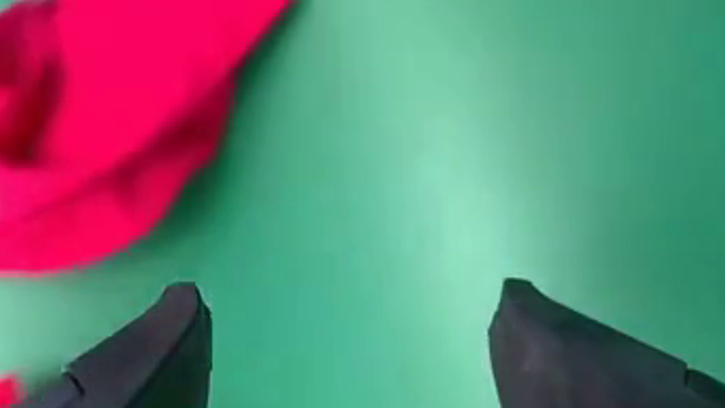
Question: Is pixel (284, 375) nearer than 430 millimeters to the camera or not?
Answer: yes

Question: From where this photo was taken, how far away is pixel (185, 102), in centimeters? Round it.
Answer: 29 centimeters, roughly.

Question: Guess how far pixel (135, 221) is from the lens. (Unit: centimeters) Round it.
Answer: The camera is 29 centimeters from pixel (135, 221).

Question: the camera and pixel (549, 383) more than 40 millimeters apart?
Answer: yes

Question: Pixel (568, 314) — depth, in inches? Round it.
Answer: Roughly 4 inches.

